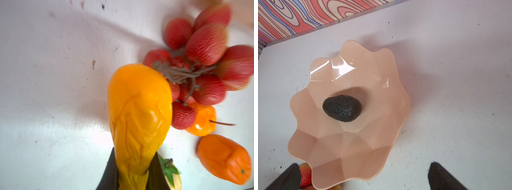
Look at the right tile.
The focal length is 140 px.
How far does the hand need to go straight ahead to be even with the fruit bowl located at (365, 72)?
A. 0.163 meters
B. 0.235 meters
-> B.
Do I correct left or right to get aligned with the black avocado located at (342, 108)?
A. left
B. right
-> A.
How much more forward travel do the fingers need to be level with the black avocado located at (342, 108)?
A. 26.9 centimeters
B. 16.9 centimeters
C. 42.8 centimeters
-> B.
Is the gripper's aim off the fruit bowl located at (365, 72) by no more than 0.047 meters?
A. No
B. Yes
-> B.
